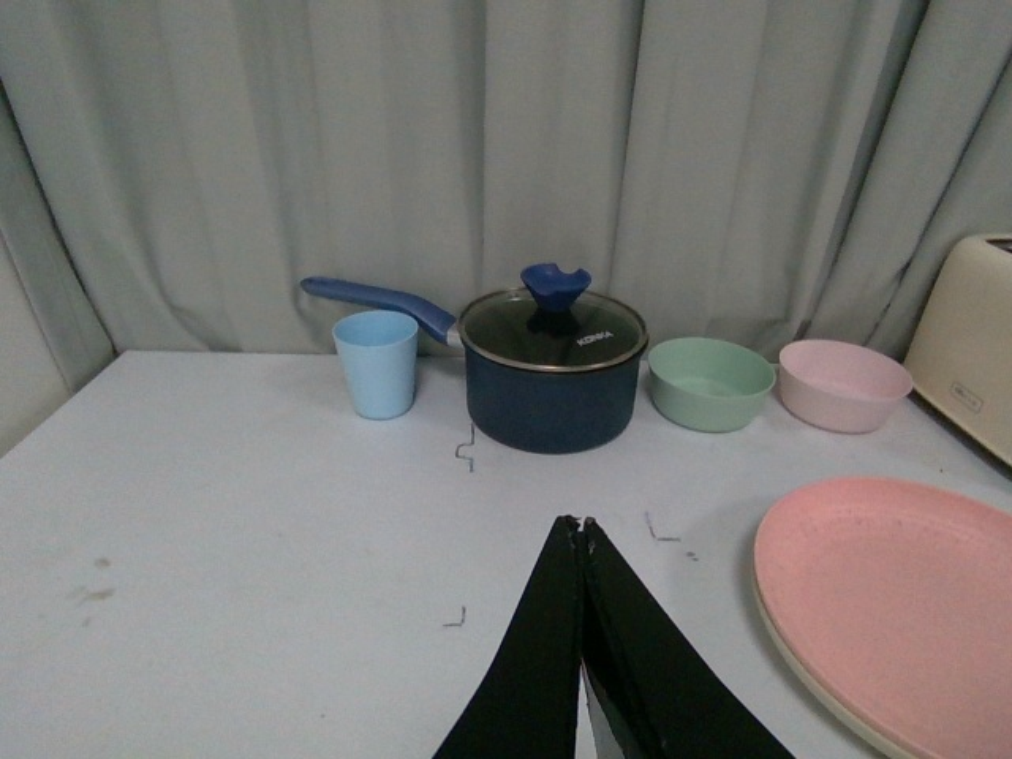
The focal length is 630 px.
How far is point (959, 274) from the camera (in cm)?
58.1
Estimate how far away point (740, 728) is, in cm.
6.1
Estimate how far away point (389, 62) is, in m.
0.512
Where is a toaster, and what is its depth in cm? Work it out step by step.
Location: (957, 362)
Edges: (958, 242), (958, 426)
Size in the image = 426 - 242 = 184 px
Physical size ≈ 17.2 cm
Distance from the camera = focal length × physical size / size in the image = 630 × 17.2 / 184 = 58.9 cm
